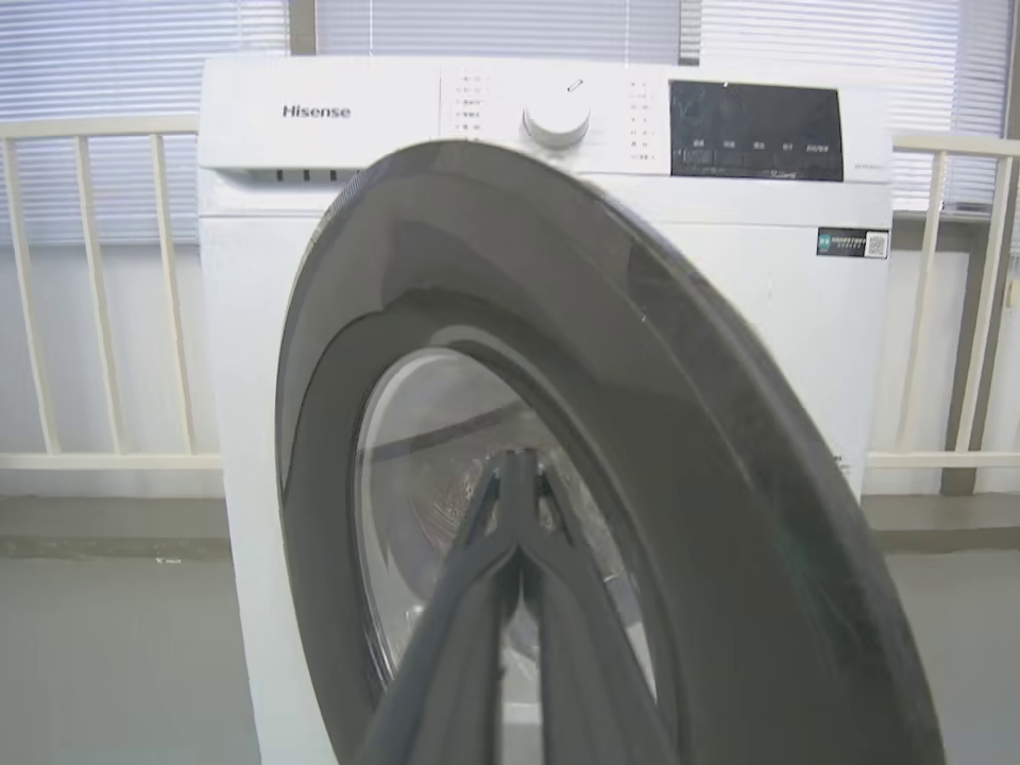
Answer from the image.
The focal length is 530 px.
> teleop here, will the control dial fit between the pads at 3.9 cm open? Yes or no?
no
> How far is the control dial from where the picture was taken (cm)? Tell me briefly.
Relative to the camera, the control dial sits at a depth of 42.2 cm.
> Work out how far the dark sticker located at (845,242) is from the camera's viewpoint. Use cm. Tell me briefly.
The z-distance from the camera to the dark sticker located at (845,242) is 45.9 cm.
